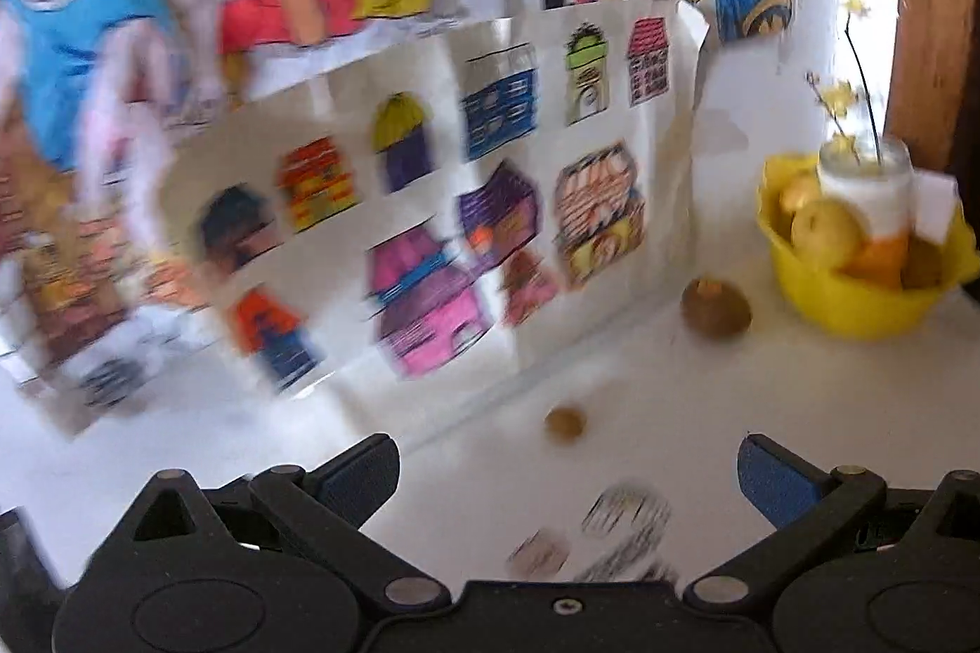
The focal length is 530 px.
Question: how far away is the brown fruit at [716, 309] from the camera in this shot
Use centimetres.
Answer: The depth is 43.2 centimetres.

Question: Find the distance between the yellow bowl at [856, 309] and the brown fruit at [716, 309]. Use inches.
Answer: Around 4.7 inches.

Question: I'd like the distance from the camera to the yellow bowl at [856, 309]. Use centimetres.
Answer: It's 38.1 centimetres away.

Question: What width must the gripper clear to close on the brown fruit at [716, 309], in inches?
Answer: Maybe 2.4 inches.

